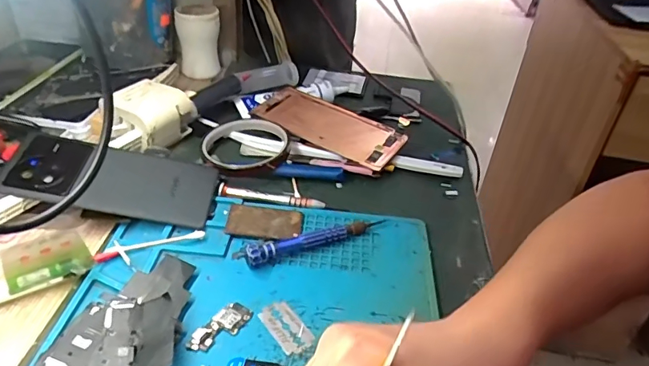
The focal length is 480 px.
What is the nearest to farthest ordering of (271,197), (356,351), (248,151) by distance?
(356,351) < (271,197) < (248,151)

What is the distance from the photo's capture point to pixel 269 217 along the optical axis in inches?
15.72

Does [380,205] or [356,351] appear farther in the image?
[380,205]

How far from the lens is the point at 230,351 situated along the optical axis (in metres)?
0.301

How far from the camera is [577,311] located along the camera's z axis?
30.5cm

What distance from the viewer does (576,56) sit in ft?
2.708

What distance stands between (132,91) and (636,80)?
27.09 inches

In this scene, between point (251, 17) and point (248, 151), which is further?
point (251, 17)

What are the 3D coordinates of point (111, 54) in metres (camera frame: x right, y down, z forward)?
(-0.256, -0.154, 0.581)

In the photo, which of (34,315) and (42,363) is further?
(34,315)

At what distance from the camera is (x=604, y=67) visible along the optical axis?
0.821m

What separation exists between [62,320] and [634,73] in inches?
30.30

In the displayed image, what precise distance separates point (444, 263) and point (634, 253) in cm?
12.8

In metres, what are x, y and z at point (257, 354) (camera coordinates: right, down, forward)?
(-0.042, 0.107, 0.301)

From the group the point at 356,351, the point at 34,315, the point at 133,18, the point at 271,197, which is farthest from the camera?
the point at 133,18

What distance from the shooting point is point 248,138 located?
49.3cm

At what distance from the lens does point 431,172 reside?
0.471m

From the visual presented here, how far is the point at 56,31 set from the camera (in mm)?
648

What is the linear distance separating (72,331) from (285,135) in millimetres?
259

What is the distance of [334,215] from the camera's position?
413 mm

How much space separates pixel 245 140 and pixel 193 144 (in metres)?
0.054

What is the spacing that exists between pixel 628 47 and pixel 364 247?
65.5cm

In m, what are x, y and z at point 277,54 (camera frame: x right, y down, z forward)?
(-0.065, -0.178, 0.667)
